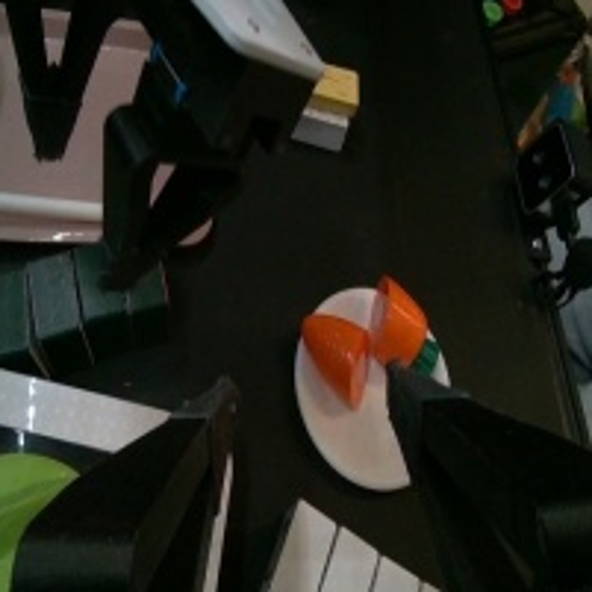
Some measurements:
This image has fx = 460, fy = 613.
**Not the pixel distance, the real one: how far is point (7, 78) from the white plate @ (357, 437)?**
31.4 cm

**How far are point (455, 290) and point (481, 349) from each other?**
3.9 cm

**What's the distance between point (63, 272) and point (284, 396)?**
14.1 cm

**How far does the white plate @ (357, 437) lie from the point of view of this shot?**
29.0 cm

**Is point (33, 278) set back farther from the camera than point (481, 349)? (Y/N)**
N

**For my depth test, please say which of point (7, 78) and point (63, 272) is the farther object.**
point (7, 78)

